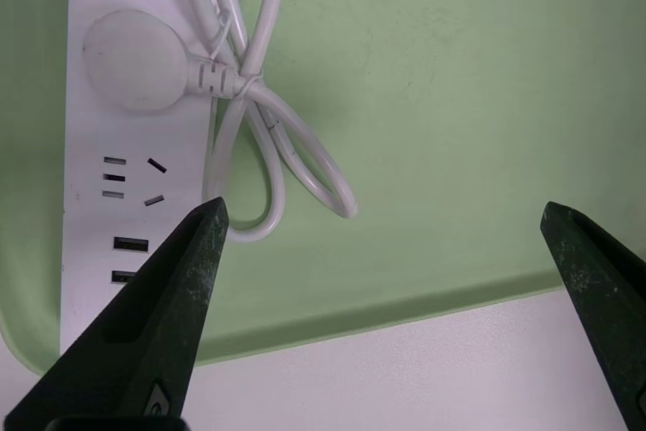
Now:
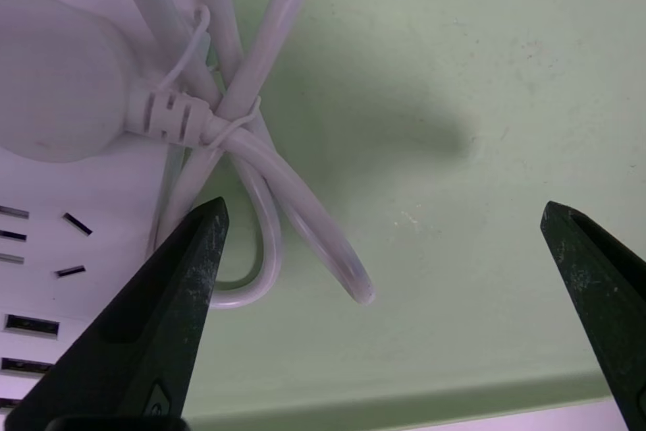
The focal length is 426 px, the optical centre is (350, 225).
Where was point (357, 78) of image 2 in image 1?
[321, 53]
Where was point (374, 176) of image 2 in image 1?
[345, 122]
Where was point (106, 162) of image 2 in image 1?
[171, 119]
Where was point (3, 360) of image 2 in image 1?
[113, 273]
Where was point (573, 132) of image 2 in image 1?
[482, 70]
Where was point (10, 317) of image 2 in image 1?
[116, 240]
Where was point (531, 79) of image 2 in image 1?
[443, 36]
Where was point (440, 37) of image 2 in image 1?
[373, 17]
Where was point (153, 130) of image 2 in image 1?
[204, 87]
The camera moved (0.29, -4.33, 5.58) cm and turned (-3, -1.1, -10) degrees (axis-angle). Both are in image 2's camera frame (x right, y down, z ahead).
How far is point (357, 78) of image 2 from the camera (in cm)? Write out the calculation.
Match in image 1: (321, 53)
Lens distortion: small
Corrected for the turn = (321, 53) rotated by (3, 1.1, 10) degrees = (362, 25)
Parallax in y = 25 - 78 = -53 px
Pixels from centre = 25 - 225 = -200 px
Depth = (focal length × move down - pixels from centre × move ahead) / parallax = (426 × (-4.33) - (-200) × 5.58) / (-53) = (-1844.58 - (-1116)) / (-53) = -728.58 / (-53) = 13.7 cm
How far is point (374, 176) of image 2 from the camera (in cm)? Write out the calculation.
Match in image 1: (345, 122)
Lens distortion: small
Corrected for the turn = (345, 122) rotated by (3, 1.1, 10) degrees = (373, 100)
Parallax in y = 100 - 176 = -76 px
Pixels from centre = 100 - 225 = -125 px
Depth = (focal length × move down - pixels from centre × move ahead) / parallax = (426 × (-4.33) - (-125) × 5.58) / (-76) = (-1844.58 - (-697.5)) / (-76) = -1147.08 / (-76) = 15.1 cm
